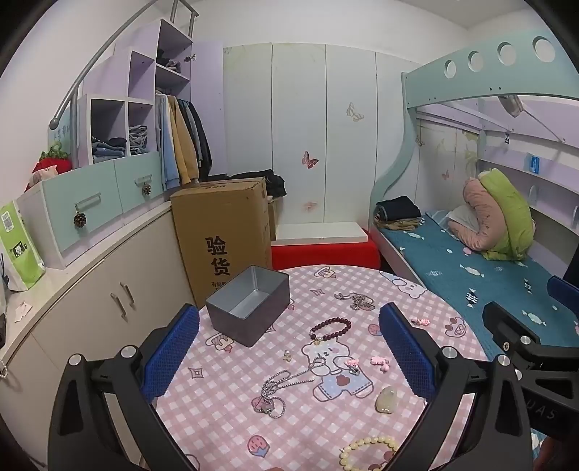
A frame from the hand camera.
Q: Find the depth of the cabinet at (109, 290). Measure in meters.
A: about 0.548 meters
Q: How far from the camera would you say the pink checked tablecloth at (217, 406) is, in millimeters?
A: about 235 millimeters
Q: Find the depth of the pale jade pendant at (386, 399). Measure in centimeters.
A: about 23.1 centimeters
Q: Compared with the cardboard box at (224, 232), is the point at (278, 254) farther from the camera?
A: yep
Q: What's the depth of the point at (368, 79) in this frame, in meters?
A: about 1.274 meters
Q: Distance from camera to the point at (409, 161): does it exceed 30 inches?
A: yep
